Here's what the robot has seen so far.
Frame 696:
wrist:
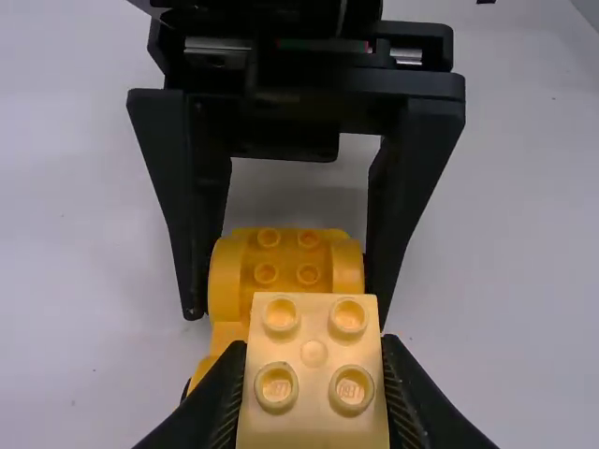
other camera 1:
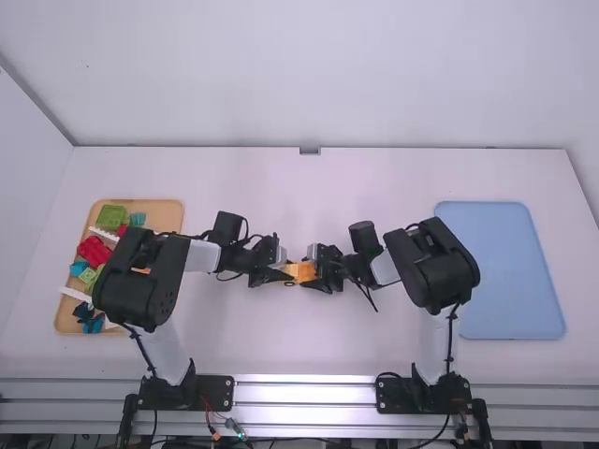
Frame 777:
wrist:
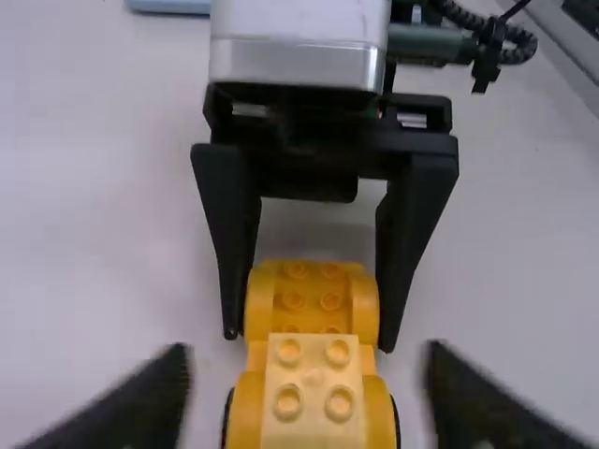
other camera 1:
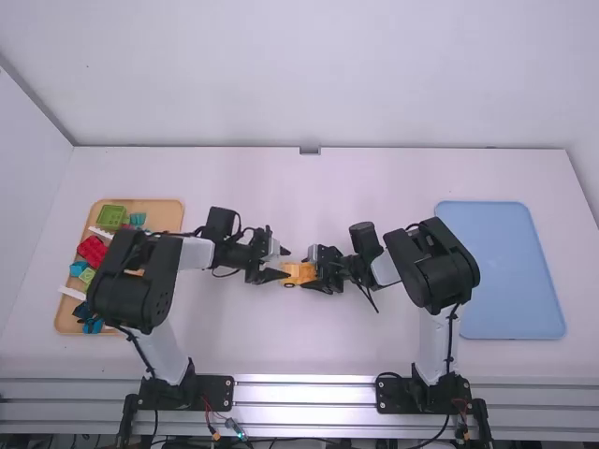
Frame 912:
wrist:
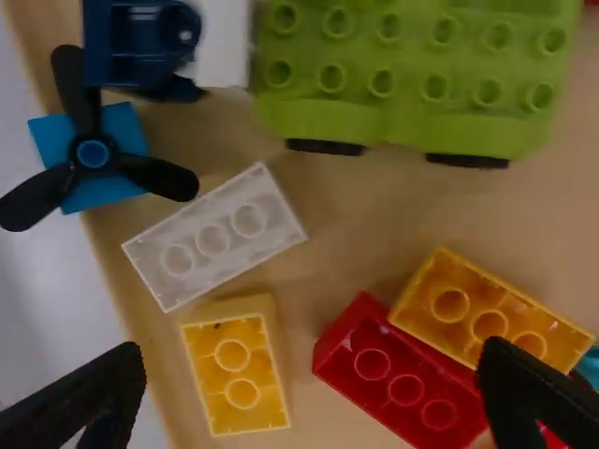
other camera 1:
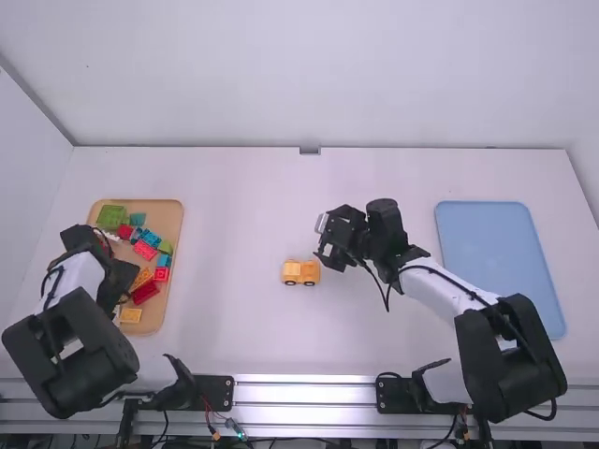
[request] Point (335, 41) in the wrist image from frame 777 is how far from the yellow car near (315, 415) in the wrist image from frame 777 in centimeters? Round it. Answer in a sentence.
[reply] distance from the yellow car near (315, 415) in the wrist image from frame 777 to point (335, 41) in the wrist image from frame 777 is roughly 11 cm
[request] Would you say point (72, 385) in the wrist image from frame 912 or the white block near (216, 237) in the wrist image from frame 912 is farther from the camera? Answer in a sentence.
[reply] In terms of distance to the camera, between point (72, 385) in the wrist image from frame 912 and the white block near (216, 237) in the wrist image from frame 912 the larger belongs to the white block near (216, 237) in the wrist image from frame 912.
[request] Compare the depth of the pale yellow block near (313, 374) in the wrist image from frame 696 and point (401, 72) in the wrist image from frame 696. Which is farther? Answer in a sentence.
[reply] Of the pale yellow block near (313, 374) in the wrist image from frame 696 and point (401, 72) in the wrist image from frame 696, the one sitting further away is point (401, 72) in the wrist image from frame 696.
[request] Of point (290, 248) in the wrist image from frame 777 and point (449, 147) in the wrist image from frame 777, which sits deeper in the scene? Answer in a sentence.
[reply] Looking at point (290, 248) in the wrist image from frame 777 and point (449, 147) in the wrist image from frame 777, the one further back is point (290, 248) in the wrist image from frame 777.
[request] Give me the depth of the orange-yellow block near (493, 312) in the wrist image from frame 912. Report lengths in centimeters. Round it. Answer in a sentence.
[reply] Seen from the camera, the orange-yellow block near (493, 312) in the wrist image from frame 912 lies at a depth of 13 cm.
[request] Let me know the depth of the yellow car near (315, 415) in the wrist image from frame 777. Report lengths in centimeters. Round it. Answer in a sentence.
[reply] The yellow car near (315, 415) in the wrist image from frame 777 has a depth from the camera of 11 cm.
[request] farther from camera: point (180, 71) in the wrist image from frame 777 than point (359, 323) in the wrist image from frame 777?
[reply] yes
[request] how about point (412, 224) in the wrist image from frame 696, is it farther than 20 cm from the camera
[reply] no
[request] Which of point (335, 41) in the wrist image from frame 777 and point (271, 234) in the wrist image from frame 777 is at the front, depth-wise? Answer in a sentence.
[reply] Comparing point (335, 41) in the wrist image from frame 777 with point (271, 234) in the wrist image from frame 777, the nearer to the camera is point (335, 41) in the wrist image from frame 777.
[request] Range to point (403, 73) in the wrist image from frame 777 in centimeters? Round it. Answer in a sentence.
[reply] The z-distance from the camera to point (403, 73) in the wrist image from frame 777 is 34 cm.
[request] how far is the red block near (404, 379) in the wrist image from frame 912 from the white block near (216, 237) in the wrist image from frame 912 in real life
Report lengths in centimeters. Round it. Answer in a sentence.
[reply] The white block near (216, 237) in the wrist image from frame 912 and the red block near (404, 379) in the wrist image from frame 912 are 9 cm apart.
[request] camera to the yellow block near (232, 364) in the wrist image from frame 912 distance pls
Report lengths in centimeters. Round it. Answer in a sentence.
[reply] The depth of the yellow block near (232, 364) in the wrist image from frame 912 is 14 cm.
